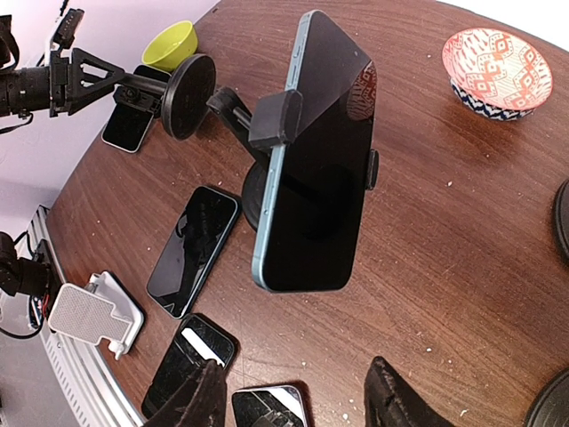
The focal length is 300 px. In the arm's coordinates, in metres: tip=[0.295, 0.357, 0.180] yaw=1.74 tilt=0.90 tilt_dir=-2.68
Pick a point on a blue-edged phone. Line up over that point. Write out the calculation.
Blue-edged phone: at (307, 235)
Where the gripper would land: (359, 351)
Error right in the picture ≈ -0.002 m
Error up in the picture ≈ 0.060 m
Picture right, in the arm's axes = (cos(yaw), sin(yaw)) = (cos(1.74), sin(1.74)) = (-0.168, 0.986)
Picture up, in the arm's axes = (-sin(yaw), cos(yaw)) = (-0.986, -0.168)
Move = error right × picture right + error up × picture up = -0.002 × (-0.168, 0.986) + 0.060 × (-0.986, -0.168) = (-0.059, -0.012) m
Goal = tip + move = (0.295, 0.357) + (-0.059, -0.012) = (0.236, 0.345) m
Distance to move = √((-0.059)² + (-0.012)²) = 0.060 m
Lined up before moving (within 0.02 m)? 0.060 ≥ 0.02, so no
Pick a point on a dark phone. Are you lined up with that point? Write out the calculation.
Dark phone: at (194, 245)
Where the gripper would land: (359, 351)
Error right in the picture ≈ -0.170 m
Error up in the picture ≈ 0.114 m
Picture right, in the arm's axes = (cos(yaw), sin(yaw)) = (cos(1.74), sin(1.74)) = (-0.168, 0.986)
Picture up, in the arm's axes = (-sin(yaw), cos(yaw)) = (-0.986, -0.168)
Move = error right × picture right + error up × picture up = -0.170 × (-0.168, 0.986) + 0.114 × (-0.986, -0.168) = (-0.084, -0.187) m
Goal = tip + move = (0.295, 0.357) + (-0.084, -0.187) = (0.211, 0.170) m
Distance to move = √((-0.084)² + (-0.187)²) = 0.205 m
Lined up (within 0.02 m)? 0.205 ≥ 0.02, so no
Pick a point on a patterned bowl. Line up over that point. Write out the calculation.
Patterned bowl: at (500, 77)
Where the gripper would land: (359, 351)
Error right in the picture ≈ 0.201 m
Error up in the picture ≈ 0.252 m
Picture right, in the arm's axes = (cos(yaw), sin(yaw)) = (cos(1.74), sin(1.74)) = (-0.168, 0.986)
Picture up, in the arm's axes = (-sin(yaw), cos(yaw)) = (-0.986, -0.168)
Move = error right × picture right + error up × picture up = 0.201 × (-0.168, 0.986) + 0.252 × (-0.986, -0.168) = (-0.282, 0.156) m
Goal = tip + move = (0.295, 0.357) + (-0.282, 0.156) = (0.013, 0.513) m
Distance to move = √((-0.282)² + 0.156²) = 0.322 m
Lined up before moving (within 0.02 m)? 0.322 ≥ 0.02, so no
